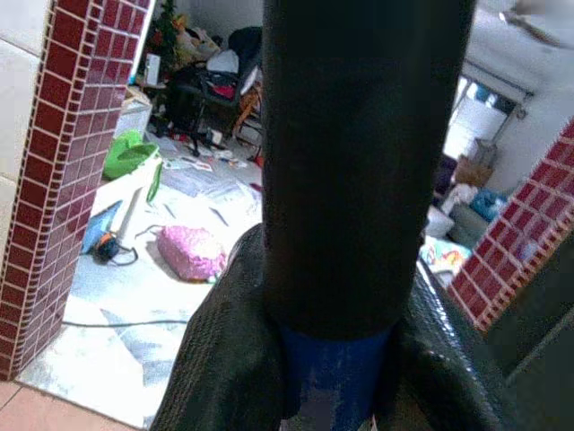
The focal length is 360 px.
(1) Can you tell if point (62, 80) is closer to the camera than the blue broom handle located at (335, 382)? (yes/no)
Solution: No.
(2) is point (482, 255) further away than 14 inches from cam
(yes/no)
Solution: Yes.
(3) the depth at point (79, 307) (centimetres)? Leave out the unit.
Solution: 108.6
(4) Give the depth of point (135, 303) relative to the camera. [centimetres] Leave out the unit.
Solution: 119.2
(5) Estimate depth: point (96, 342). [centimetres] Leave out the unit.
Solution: 101.1
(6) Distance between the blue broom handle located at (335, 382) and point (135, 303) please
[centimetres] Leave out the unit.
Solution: 126.9
